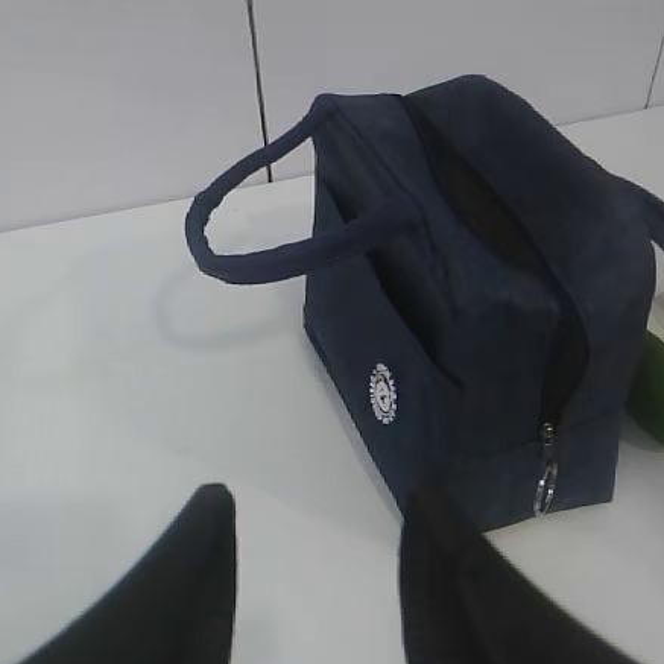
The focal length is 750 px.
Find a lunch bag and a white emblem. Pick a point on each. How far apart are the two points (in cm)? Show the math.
Lunch bag: at (476, 262), depth ≈ 34.1 cm
White emblem: at (382, 380), depth ≈ 42.6 cm
Gap across the image ≈ 6.8 cm
Depth gap = 42.6 - 34.1 = 8.5 cm
Distance = sqrt(gap across the image^2 + depth gap^2) = sqrt(6.8^2 + 8.5^2) = 10.9 cm
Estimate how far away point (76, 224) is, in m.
0.687
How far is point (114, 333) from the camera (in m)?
0.578
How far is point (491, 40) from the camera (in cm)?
69.1
